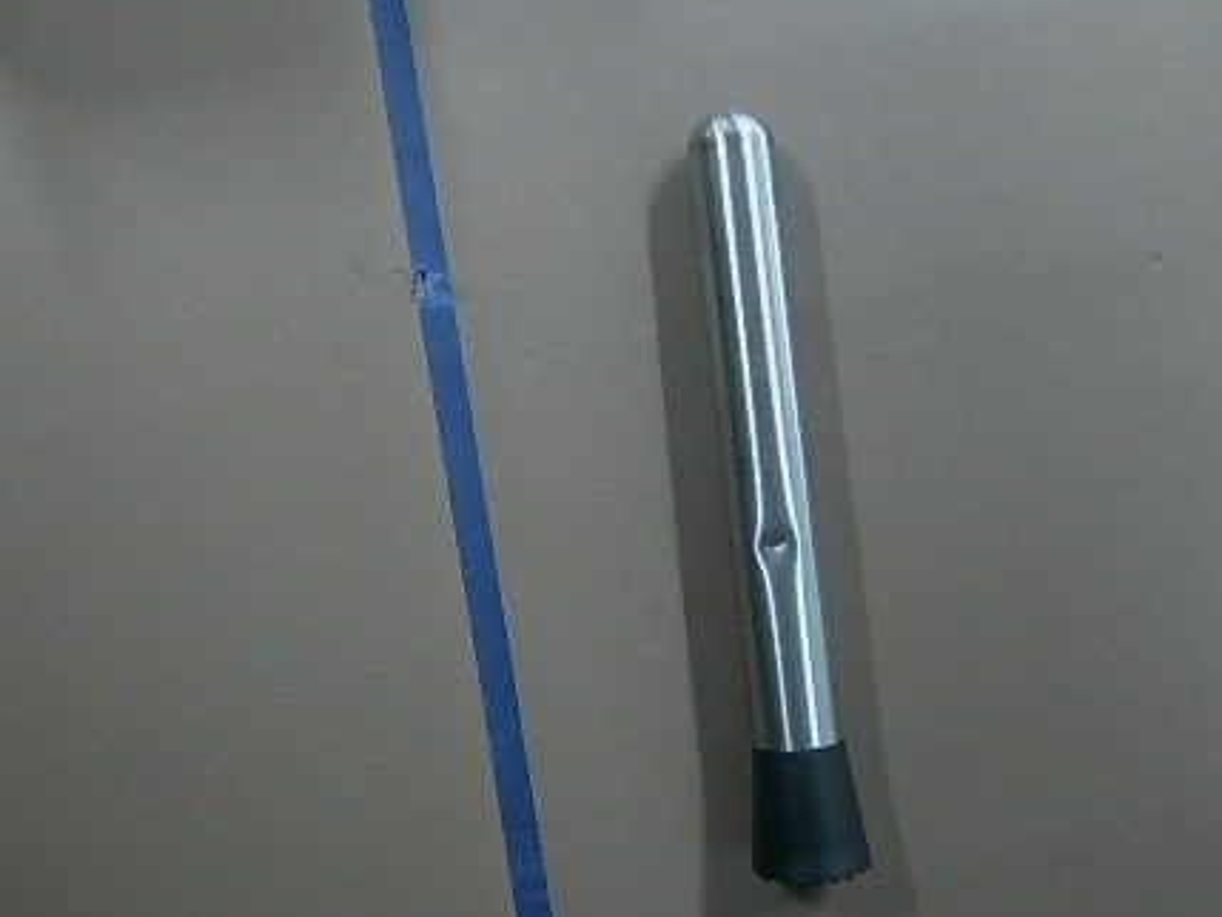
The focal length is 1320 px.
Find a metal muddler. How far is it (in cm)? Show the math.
Location: (804, 801)
Edge pixels: (709, 122), (814, 884)
Span in the image = sqrt((814 - 709)^2 + (884 - 122)^2) = 769 px
True span ≈ 20.5 cm
Depth = focal length * true span / span in the image = 1320 * 20.5 / 769 = 35.2 cm
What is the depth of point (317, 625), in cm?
36.6
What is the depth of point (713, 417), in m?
0.37
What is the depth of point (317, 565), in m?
0.37
